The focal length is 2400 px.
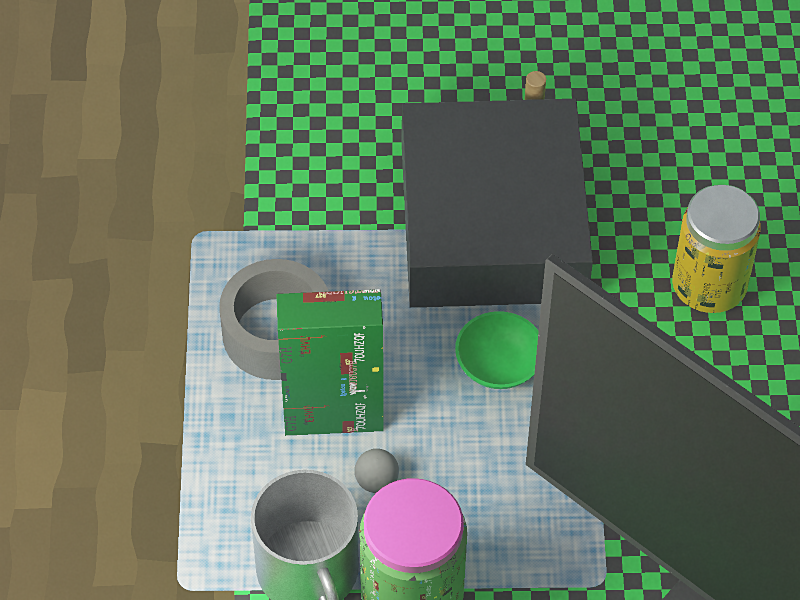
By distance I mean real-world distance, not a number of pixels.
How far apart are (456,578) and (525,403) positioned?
0.24 metres

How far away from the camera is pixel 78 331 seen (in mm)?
3123

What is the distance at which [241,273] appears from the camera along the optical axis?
2.22 meters

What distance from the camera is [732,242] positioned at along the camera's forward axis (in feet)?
7.08

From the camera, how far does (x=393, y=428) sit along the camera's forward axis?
2.19 m

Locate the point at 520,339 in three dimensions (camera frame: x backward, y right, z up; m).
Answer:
(-2.227, 0.112, -0.037)

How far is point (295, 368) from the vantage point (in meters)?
2.08

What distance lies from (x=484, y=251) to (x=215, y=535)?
0.36 m

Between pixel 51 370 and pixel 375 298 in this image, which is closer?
pixel 375 298

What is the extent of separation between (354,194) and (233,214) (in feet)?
3.00

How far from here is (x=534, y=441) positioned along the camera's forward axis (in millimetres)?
2003

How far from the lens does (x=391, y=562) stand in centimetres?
196.4

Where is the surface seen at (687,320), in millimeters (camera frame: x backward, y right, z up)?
(-2251, 270, -19)

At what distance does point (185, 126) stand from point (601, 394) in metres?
1.54

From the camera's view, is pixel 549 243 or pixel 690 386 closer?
pixel 690 386

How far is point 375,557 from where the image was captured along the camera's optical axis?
6.499 feet

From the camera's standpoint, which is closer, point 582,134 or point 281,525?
point 281,525
